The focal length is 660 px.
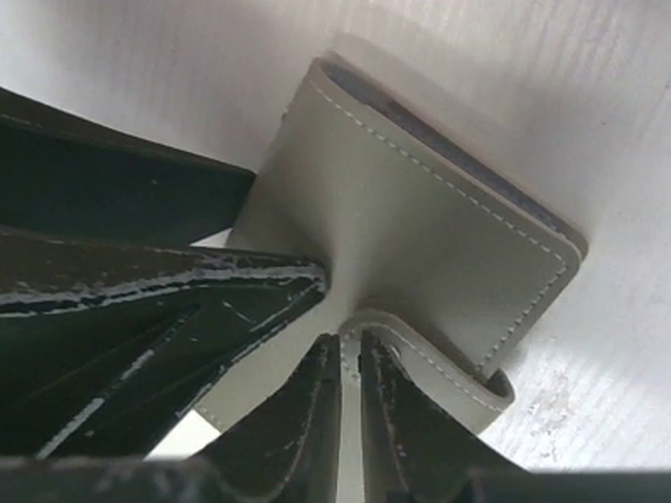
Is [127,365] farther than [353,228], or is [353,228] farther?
[353,228]

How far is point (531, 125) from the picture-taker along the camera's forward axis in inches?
5.78

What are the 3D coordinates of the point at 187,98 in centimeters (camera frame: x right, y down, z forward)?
(-4.0, -4.2, 18.1)

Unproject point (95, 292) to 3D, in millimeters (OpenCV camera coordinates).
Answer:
(-38, 7, 105)

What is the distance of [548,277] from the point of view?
0.473 ft

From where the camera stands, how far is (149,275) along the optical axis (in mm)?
115

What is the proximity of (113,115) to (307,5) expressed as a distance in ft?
0.231

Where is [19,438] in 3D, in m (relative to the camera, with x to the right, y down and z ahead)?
(-0.055, 0.033, 0.115)

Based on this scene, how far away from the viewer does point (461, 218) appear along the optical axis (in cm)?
14.8

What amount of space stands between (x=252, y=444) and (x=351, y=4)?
0.110 meters

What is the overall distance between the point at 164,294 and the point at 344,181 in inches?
2.06

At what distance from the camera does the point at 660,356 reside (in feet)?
0.498

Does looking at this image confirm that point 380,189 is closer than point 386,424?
No

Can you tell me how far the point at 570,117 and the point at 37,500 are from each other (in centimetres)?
13.7

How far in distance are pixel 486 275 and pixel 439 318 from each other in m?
0.016

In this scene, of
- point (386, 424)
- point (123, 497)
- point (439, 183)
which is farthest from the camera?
point (439, 183)

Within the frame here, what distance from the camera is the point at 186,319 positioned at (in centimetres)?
13.1

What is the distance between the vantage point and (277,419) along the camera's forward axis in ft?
0.302

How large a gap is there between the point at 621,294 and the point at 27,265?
125 mm

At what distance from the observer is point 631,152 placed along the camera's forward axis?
0.460 ft

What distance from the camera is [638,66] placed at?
0.134m

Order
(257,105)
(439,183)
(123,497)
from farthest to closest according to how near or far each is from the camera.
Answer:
(257,105) → (439,183) → (123,497)
